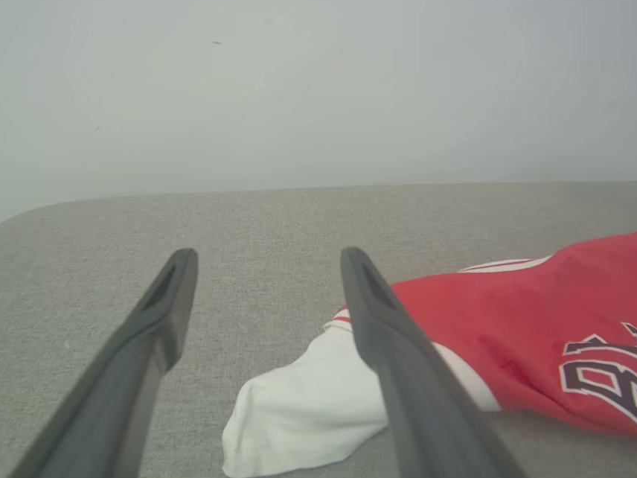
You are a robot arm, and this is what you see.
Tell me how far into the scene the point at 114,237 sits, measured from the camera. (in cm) 35.9 centimetres
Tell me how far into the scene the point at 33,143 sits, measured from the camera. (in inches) 21.6 inches
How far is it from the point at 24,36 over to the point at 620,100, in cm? 95.0 centimetres
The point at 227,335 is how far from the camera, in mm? 252 millimetres
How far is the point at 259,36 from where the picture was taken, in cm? 51.5 centimetres
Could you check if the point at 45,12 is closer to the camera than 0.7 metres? yes
